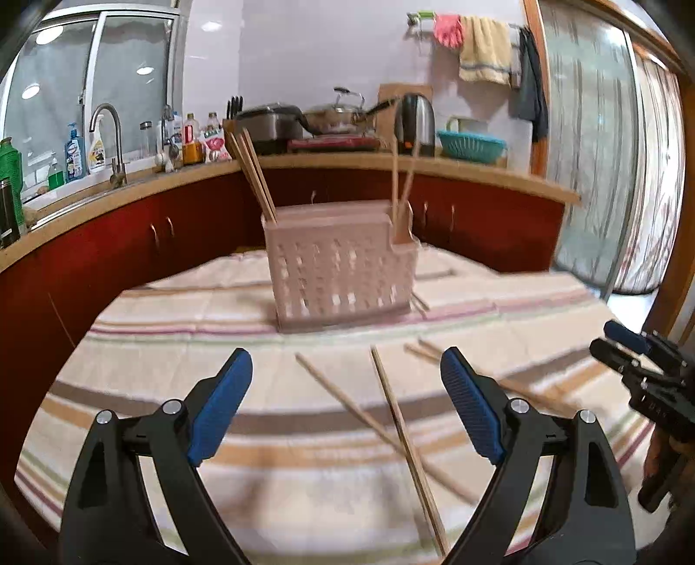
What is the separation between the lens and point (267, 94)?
1.261m

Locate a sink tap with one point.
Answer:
(119, 143)

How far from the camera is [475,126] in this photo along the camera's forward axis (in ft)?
2.691

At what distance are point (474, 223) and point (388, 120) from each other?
2.321ft

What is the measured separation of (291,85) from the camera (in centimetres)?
119.0

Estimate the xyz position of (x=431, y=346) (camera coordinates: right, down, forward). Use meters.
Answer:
(0.102, 0.079, 0.307)

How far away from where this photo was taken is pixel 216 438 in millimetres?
73

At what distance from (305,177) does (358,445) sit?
0.791m

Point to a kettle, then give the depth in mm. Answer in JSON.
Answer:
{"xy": [415, 117], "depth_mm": 721}

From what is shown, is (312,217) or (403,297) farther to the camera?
(403,297)

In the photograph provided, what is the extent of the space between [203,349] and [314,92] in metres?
1.399

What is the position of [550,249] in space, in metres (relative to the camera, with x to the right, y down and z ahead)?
(0.581, -0.091, 0.604)

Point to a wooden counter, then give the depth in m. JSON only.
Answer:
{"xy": [478, 174], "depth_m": 0.597}

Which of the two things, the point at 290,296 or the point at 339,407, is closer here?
the point at 339,407

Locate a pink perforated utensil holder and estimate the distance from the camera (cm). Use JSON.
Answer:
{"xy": [343, 265], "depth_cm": 29.7}

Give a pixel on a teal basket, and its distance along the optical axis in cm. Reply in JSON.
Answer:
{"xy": [471, 146], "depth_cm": 80.1}

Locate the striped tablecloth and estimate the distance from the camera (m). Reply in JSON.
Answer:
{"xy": [152, 357], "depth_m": 0.273}

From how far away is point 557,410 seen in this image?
199mm

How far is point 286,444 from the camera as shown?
7.86 inches

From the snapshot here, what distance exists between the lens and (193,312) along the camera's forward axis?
0.364m

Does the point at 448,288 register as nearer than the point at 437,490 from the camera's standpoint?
No

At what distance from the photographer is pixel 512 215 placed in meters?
0.614

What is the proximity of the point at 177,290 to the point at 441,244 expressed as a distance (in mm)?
674
